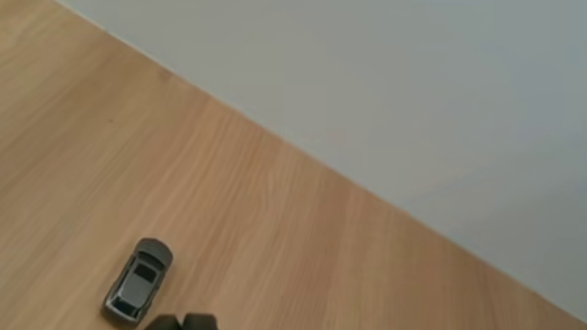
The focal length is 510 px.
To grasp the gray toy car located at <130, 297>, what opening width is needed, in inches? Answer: 1 inch
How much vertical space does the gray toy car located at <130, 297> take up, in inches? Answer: 1 inch
